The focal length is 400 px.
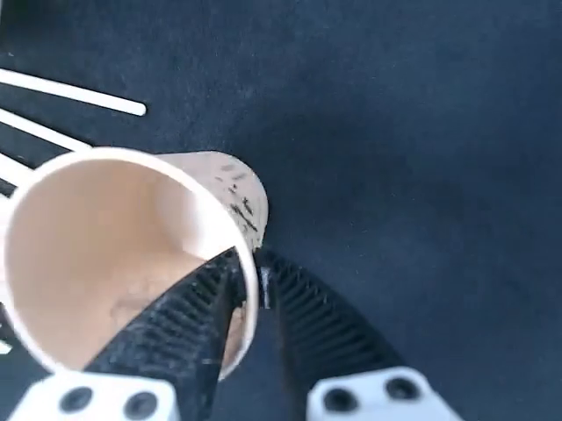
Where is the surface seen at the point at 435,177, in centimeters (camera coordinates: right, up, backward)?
(8.8, 1.5, -22.1)

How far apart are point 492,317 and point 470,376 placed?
0.143 ft

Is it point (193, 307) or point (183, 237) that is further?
point (183, 237)

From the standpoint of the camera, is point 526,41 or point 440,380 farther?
point 440,380

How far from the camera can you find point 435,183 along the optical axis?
22.2cm

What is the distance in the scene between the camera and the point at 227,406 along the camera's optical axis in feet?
0.862

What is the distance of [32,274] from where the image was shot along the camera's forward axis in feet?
0.463

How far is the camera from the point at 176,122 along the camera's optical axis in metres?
0.204

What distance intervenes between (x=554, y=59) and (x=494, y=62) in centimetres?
3.4

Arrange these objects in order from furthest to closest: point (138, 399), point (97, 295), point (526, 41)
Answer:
1. point (526, 41)
2. point (97, 295)
3. point (138, 399)

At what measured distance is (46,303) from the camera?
0.144m

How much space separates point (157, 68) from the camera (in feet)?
0.642

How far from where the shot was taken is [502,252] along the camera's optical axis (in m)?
0.236

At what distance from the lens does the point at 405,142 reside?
0.214m

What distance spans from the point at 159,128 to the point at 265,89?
58 mm

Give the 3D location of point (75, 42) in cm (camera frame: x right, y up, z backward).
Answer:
(-9.5, 7.7, -19.0)

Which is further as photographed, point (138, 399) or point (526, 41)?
point (526, 41)

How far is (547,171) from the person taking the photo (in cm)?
22.5

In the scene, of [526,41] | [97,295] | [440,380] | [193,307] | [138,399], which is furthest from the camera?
[440,380]

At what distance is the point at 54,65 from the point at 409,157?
18.5cm

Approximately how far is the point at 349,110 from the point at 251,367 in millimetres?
168

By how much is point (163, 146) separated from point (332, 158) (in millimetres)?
89

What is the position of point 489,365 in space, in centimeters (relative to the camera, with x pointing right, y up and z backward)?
(13.7, -10.3, -25.6)
